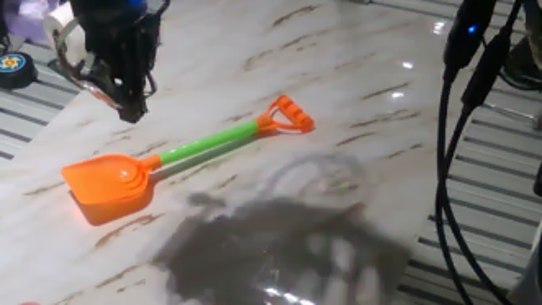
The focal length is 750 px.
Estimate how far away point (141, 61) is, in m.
0.796
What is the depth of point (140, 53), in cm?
78.9
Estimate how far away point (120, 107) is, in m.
0.818
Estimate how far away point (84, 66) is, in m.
0.746
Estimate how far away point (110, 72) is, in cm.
78.7
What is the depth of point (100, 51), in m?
0.742
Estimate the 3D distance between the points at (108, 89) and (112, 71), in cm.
2.9
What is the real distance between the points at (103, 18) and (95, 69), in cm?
5.6
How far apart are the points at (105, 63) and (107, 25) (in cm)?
4.6
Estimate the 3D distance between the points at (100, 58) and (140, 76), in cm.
7.0
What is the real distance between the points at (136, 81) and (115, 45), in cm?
6.5
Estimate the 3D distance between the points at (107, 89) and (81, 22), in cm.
7.0
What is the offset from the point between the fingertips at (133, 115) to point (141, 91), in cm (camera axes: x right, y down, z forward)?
1.2, -2.3, -2.1
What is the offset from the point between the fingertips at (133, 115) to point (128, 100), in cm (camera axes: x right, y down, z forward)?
-0.1, -1.0, -3.2
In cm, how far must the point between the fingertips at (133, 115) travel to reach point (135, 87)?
3.6
